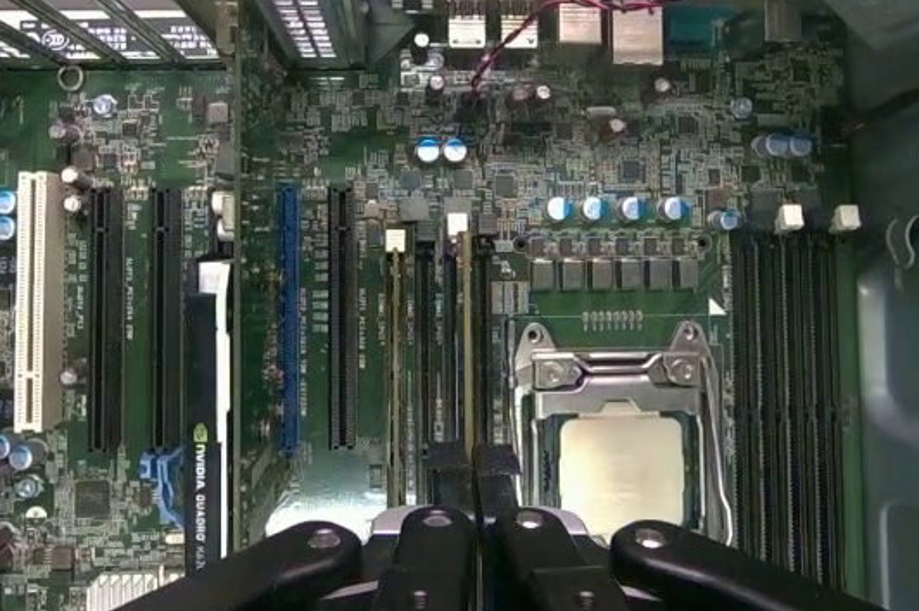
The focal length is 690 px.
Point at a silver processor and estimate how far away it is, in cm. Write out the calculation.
Location: (621, 465)
Opposite edges: (558, 472), (683, 472)
Size in pixels = 683 - 558 = 125 px
Physical size ≈ 4.3 cm
Distance = focal length * physical size / size in pixels = 690 * 4.3 / 125 = 23.7 cm
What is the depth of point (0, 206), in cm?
23.0
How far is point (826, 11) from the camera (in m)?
0.249
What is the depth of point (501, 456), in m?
0.149
